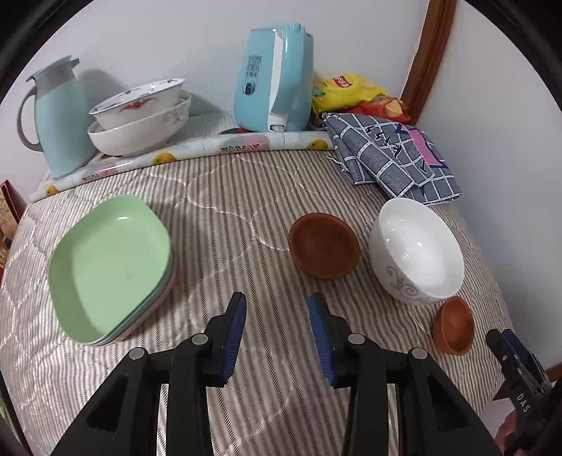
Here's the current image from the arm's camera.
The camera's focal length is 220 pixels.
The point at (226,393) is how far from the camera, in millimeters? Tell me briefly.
In this image, the depth of the point at (226,393) is roughly 141 mm.
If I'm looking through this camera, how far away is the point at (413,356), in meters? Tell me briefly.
Along the camera's viewing axis, the point at (413,356) is 0.062 m out.
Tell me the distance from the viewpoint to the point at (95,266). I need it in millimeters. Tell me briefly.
The point at (95,266) sits 167 mm from the camera.
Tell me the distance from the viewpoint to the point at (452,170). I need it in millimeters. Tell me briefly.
In this image, the depth of the point at (452,170) is roughly 414 mm.
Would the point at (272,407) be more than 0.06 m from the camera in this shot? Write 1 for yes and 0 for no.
1
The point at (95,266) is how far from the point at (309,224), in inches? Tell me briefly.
As the crow flies, the point at (309,224) to the point at (95,266) is 9.2 in.
